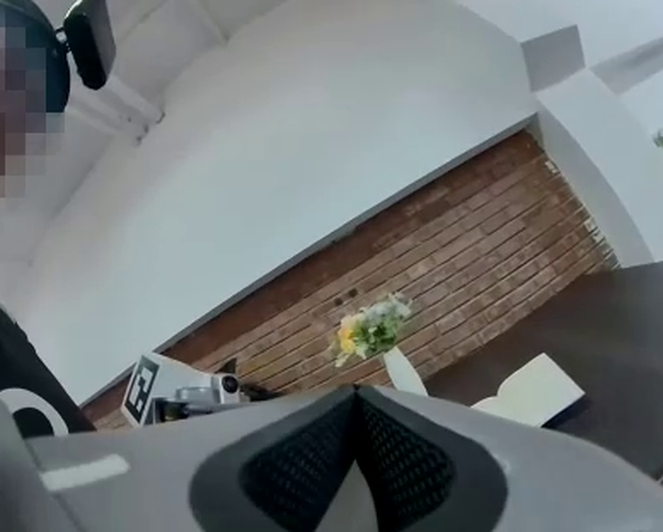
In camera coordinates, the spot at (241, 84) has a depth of 48.2 inches.
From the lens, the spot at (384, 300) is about 27.6 inches away.
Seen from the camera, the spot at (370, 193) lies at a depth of 36.7 inches.
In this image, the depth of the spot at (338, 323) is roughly 41.1 inches.
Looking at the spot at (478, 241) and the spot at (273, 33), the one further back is the spot at (273, 33).
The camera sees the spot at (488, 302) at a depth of 34.6 inches.
